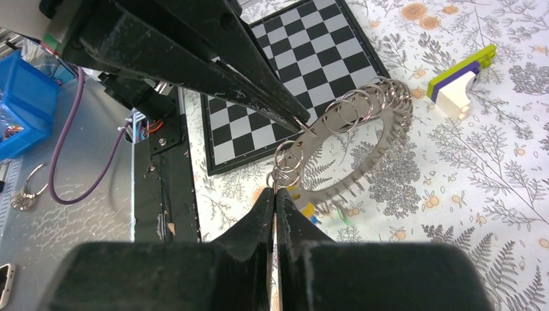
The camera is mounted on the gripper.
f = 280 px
1. Which one is closer to the lens, pixel 533,15 or pixel 504,149, in this image?
pixel 504,149
2. Where along the depth axis is the chessboard at 304,65, counting from the camera (cm)? Digits only.
48.4
3. Is pixel 417,26 set back farther from the camera than pixel 513,57?
Yes
4. Guess how far pixel 520,112 is from the lens. Answer in cm. Digits only.
35.5
5. What's the distance between the chessboard at 304,65 and pixel 76,208 (cm)? Digits only.
52.2
6. pixel 271,140 further from lens than pixel 76,208
No
7. How long would a straight line from pixel 513,57 to pixel 533,15 be (cm)? Digits only.
8.1
